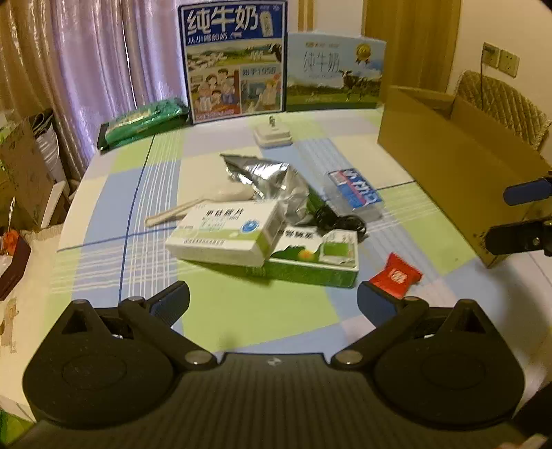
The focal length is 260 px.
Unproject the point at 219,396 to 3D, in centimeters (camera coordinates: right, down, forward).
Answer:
(-1.2, 3.8, 4.6)

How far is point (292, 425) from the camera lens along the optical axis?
0.039m

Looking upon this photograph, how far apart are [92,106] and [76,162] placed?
1.164 ft

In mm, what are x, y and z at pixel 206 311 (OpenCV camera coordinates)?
(-67, 89, 239)

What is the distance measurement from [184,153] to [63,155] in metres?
1.306

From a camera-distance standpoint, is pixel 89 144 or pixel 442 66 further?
pixel 89 144

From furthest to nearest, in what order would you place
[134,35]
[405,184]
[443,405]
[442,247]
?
[134,35] → [405,184] → [442,247] → [443,405]

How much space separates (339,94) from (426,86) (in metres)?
0.534

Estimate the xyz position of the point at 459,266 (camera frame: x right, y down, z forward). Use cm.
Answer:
(24.2, 5.9, 27.0)

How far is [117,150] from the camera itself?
1.535 ft

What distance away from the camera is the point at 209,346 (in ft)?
0.693

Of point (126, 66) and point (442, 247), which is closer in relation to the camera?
point (442, 247)

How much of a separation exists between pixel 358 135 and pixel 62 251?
58.3 centimetres

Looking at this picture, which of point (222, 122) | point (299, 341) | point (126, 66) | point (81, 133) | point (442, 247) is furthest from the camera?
point (81, 133)

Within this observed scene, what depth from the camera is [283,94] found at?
1.816 feet

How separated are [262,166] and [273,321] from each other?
0.200 m

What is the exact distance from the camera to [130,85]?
43.75 inches

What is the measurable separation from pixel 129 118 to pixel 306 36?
1.417ft

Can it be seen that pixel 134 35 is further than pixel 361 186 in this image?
Yes

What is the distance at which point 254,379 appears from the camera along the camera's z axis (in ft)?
0.172

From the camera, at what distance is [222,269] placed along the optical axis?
27.5 cm

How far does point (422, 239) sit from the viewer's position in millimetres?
306

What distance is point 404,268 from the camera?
250mm
